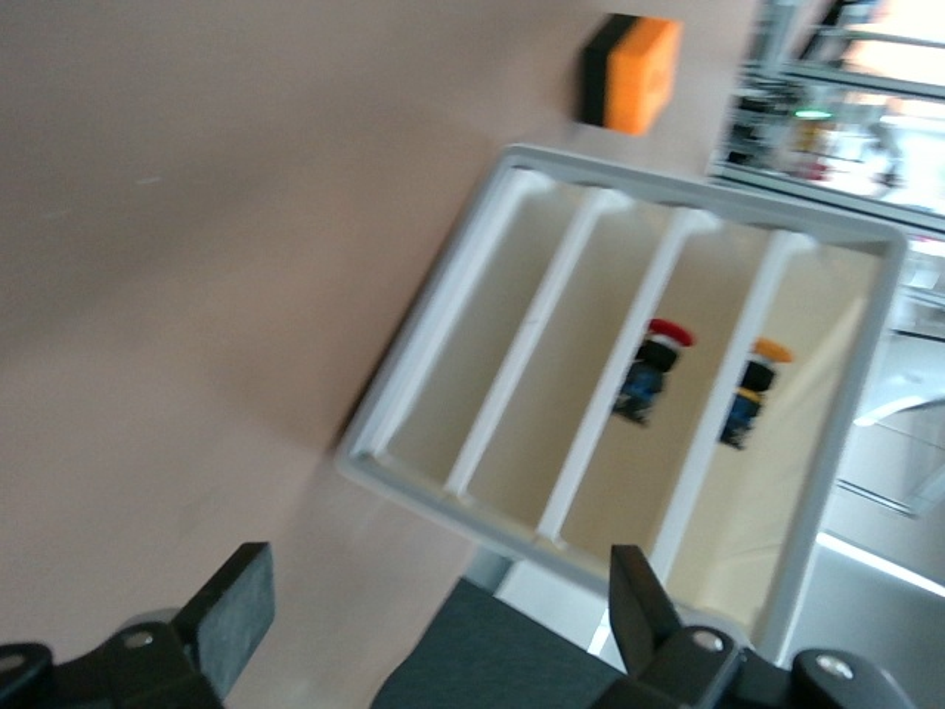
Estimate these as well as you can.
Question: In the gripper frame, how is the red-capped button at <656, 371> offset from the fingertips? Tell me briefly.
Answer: You'd move 139 millimetres right, 33 millimetres up and 252 millimetres forward.

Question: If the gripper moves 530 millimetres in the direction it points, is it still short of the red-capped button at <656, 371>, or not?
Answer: No

